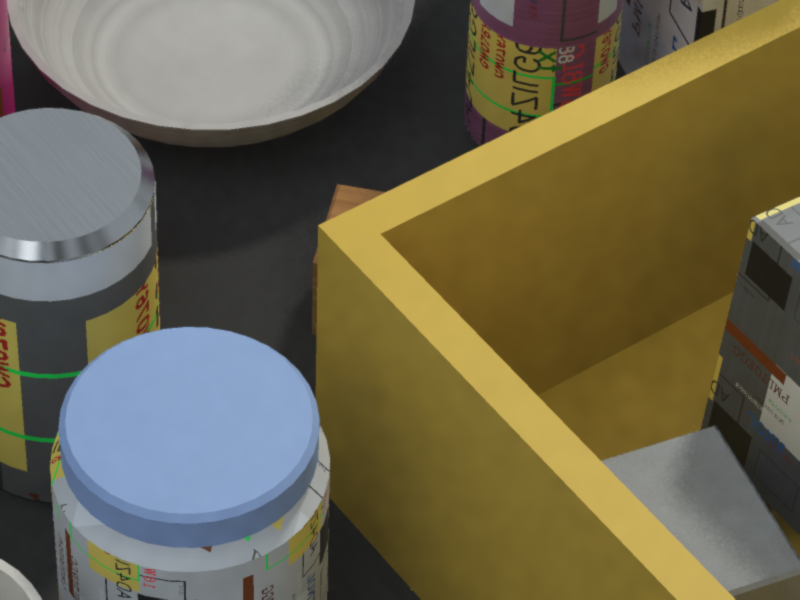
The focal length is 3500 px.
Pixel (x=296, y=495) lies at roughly 1016 mm from the camera.
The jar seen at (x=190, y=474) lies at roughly 1009 mm from the camera.
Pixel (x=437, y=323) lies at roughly 1034 mm from the camera.
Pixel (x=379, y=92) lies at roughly 1275 mm from the camera.
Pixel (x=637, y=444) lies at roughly 1158 mm from the camera.
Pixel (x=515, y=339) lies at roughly 1142 mm from the camera.
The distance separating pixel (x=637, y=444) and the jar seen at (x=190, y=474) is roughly 204 mm.
